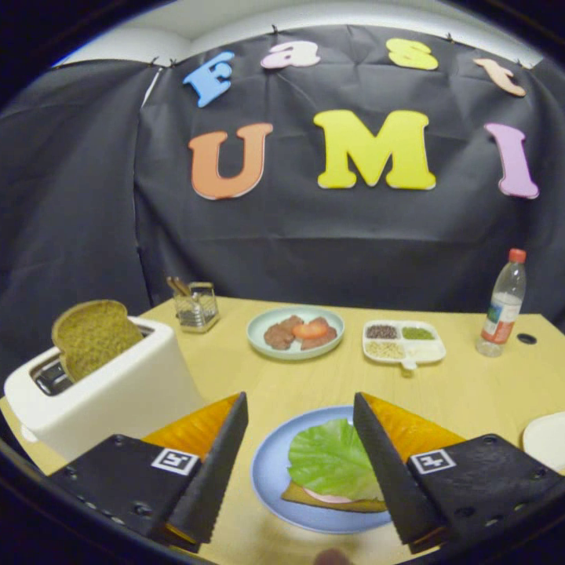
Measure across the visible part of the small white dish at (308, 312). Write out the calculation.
Actual size ~ 20.3 cm
Edge pixels: (247, 332), (343, 332)
Size in pixels = 343 - 247 = 96 px
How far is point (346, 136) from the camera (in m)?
0.637
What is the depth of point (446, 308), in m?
0.740
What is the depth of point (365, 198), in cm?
69.3
